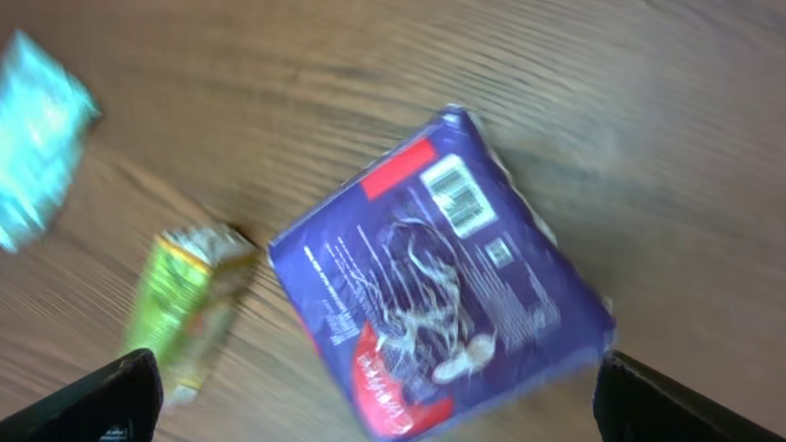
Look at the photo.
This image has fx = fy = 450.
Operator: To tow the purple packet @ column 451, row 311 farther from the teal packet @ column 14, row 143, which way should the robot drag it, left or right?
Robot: right
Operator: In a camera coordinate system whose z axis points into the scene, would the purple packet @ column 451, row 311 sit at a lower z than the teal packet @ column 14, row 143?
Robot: yes
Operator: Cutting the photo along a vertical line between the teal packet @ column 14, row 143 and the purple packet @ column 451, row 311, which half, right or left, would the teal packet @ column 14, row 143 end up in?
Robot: left
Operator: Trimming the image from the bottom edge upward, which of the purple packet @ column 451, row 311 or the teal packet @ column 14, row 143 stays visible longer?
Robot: the teal packet
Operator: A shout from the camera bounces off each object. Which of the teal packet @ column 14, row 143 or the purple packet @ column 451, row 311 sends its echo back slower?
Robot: the teal packet
